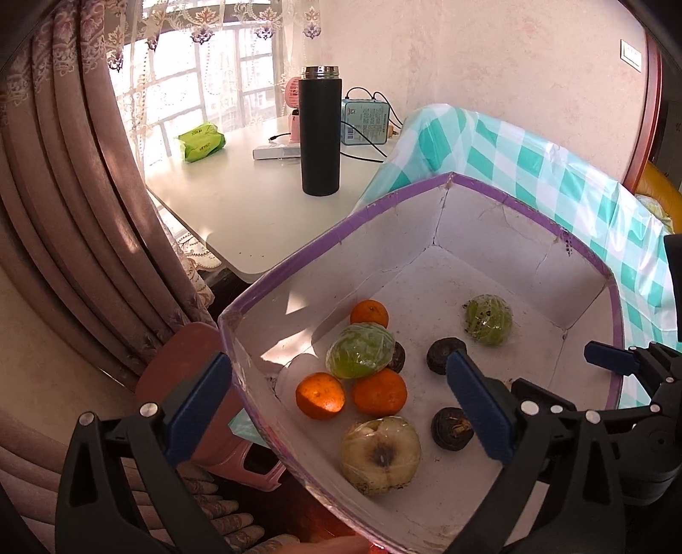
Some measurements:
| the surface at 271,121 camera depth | 0.844 m |
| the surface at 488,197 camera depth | 0.271 m |
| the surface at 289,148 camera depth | 0.533 m |
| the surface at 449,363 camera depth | 0.101 m |
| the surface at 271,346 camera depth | 0.210 m |
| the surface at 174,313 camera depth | 0.581 m |
